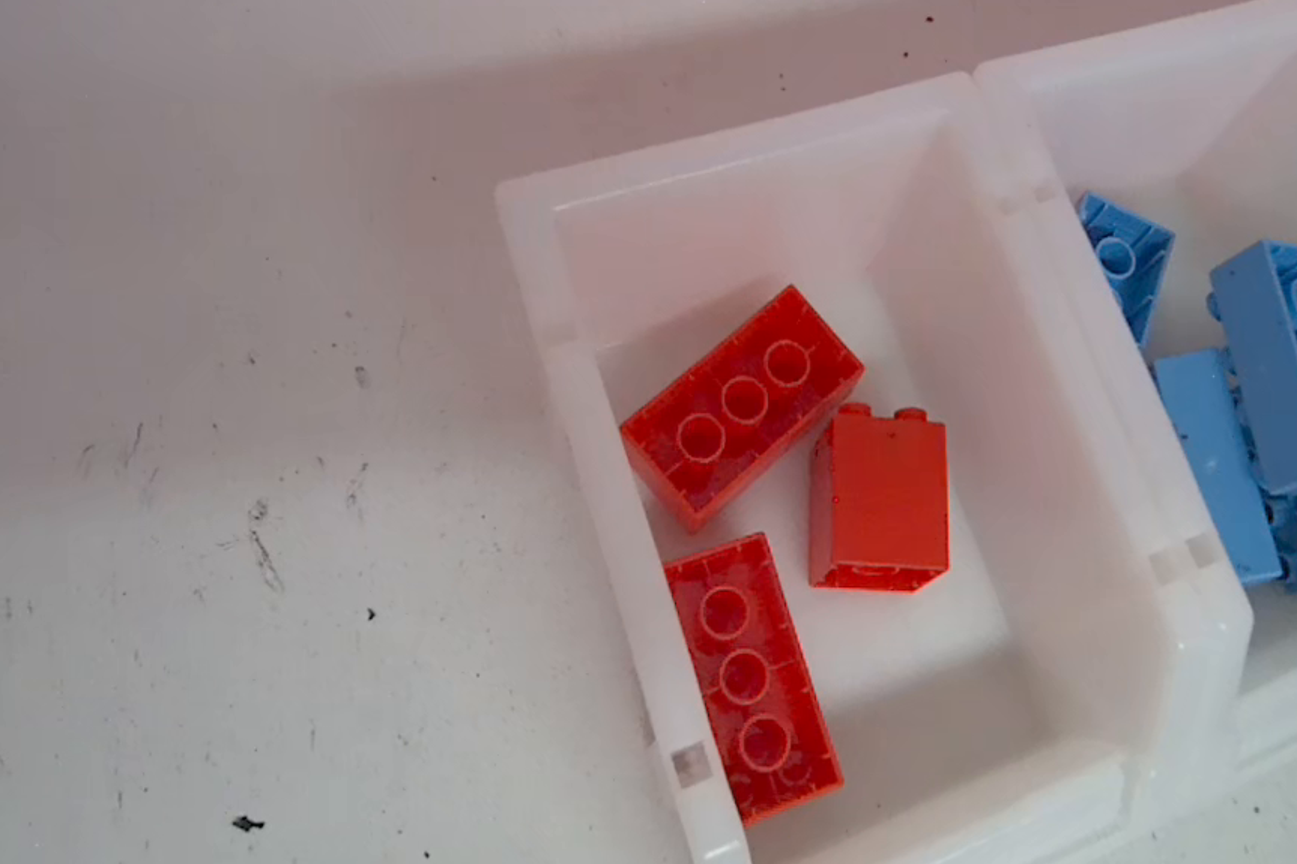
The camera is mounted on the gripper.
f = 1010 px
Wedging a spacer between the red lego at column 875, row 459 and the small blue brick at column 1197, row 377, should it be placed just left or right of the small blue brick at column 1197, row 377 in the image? left
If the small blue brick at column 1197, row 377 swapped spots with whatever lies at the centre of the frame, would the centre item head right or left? right
